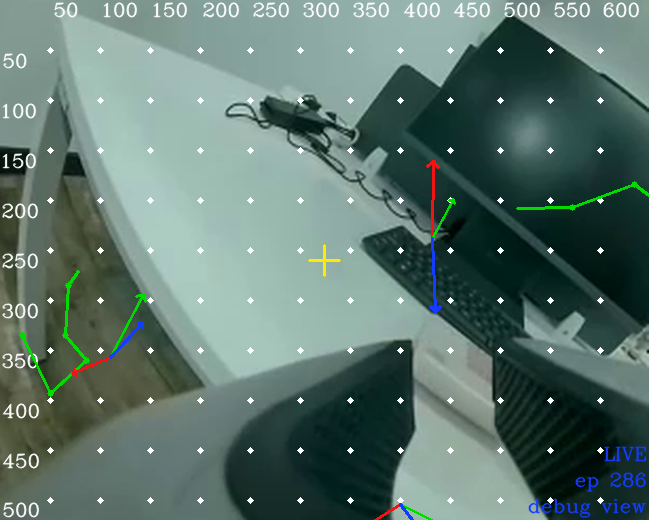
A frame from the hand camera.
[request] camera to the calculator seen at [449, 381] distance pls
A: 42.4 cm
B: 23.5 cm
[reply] B: 23.5 cm
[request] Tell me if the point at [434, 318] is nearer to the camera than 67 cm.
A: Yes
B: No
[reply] A: Yes
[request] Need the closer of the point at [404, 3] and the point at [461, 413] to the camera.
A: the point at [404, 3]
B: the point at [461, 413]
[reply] B: the point at [461, 413]
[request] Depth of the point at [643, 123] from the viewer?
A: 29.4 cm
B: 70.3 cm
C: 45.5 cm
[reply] A: 29.4 cm
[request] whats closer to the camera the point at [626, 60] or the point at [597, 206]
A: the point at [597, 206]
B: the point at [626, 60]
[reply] A: the point at [597, 206]
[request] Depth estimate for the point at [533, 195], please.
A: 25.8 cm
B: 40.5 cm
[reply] B: 40.5 cm
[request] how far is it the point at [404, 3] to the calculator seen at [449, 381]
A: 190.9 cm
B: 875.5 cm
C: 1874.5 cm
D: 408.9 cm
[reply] A: 190.9 cm
